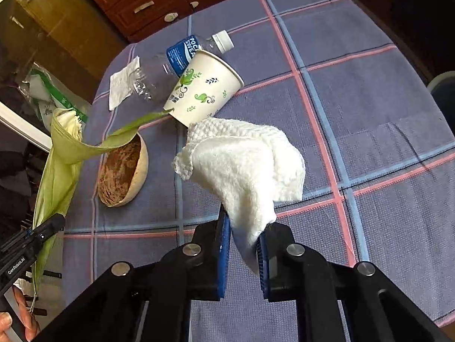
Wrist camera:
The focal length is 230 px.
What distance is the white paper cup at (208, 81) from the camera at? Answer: roughly 0.247 meters
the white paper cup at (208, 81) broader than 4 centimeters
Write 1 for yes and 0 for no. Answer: 1
